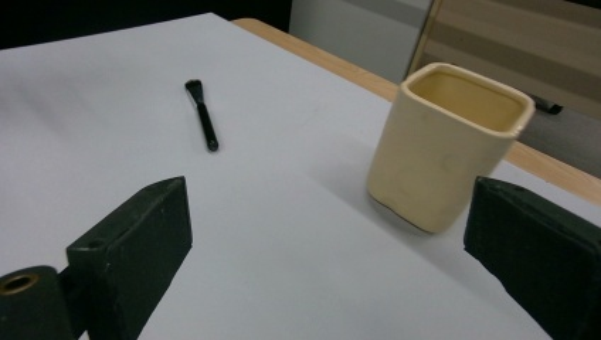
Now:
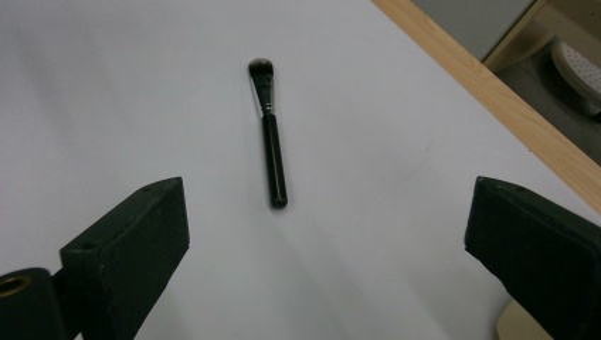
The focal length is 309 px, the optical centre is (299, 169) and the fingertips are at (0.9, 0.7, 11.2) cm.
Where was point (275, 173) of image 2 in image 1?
[208, 131]
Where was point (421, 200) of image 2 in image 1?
[316, 135]
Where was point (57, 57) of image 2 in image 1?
[47, 95]
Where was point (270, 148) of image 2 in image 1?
[204, 120]
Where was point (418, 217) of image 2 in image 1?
[315, 143]
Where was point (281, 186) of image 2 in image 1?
[213, 136]
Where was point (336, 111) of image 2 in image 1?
[249, 99]
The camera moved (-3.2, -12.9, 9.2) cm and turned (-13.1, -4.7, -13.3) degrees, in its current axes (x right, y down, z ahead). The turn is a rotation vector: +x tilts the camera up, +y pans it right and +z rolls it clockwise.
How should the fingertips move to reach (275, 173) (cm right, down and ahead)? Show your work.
Same point in image 1: (208, 131)
Lens distortion: small
Without the rotation = (208, 131) rotated by (13.1, 4.7, 13.3) degrees = (250, 40)
Shift in y = 40 - 173 = -133 px
Pixels from centre = 40 - 169 = -129 px
Depth = (focal length * move down - pixels from centre * move ahead) / shift = (309 * (-12.9) - (-129) * 9.2) / (-133) = (-3986.1 - (-1186.8)) / (-133) = -2799.3 / (-133) = 21.0 cm
Right of the camera = (x - centre x) * depth / focal length = (275 - 299) * 21.0 / 309 = -1.6 cm
Down from the camera = (y - centre y) * depth / focal length = (173 - 169) * 21.0 / 309 = 0.3 cm
Offset = (right, down, depth) - fingertips = (-1.6, 0.3, 21.0) - (0.9, 0.7, 11.2) = (-2.5, -0.4, 9.8) cm
Would closing now pinch that exact spot? no
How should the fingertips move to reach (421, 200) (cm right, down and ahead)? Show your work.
Same point in image 1: (316, 135)
Lens distortion: small
Without the rotation = (316, 135) rotated by (13.1, 4.7, 13.3) degrees = (359, 69)
Shift in y = 69 - 200 = -131 px
Pixels from centre = 69 - 169 = -100 px
Depth = (focal length * move down - pixels from centre * move ahead) / shift = (309 * (-12.9) - (-100) * 9.2) / (-131) = (-3986.1 - (-920)) / (-131) = -3066.1 / (-131) = 23.4 cm
Right of the camera = (x - centre x) * depth / focal length = (421 - 299) * 23.4 / 309 = 9.2 cm
Down from the camera = (y - centre y) * depth / focal length = (200 - 169) * 23.4 / 309 = 2.3 cm
Offset = (right, down, depth) - fingertips = (9.2, 2.3, 23.4) - (0.9, 0.7, 11.2) = (8.3, 1.6, 12.2) cm
Would closing now pinch that exact spot? no
